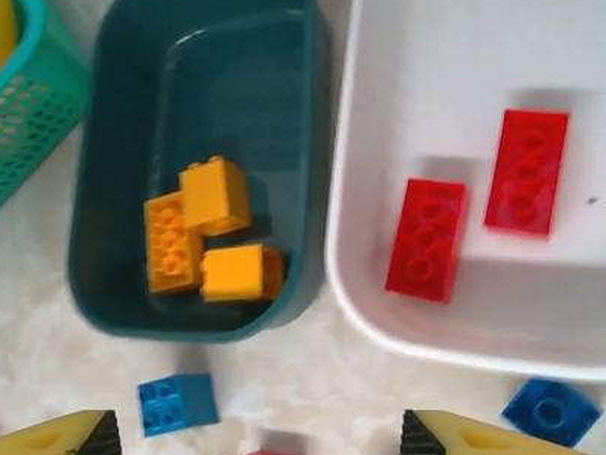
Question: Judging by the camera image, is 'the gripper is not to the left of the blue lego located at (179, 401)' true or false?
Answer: True

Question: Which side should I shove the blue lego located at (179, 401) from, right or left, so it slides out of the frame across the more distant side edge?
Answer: Left

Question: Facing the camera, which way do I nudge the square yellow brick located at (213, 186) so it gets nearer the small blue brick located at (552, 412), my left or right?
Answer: Left

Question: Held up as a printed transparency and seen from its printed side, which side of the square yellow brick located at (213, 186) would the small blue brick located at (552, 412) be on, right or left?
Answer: Right

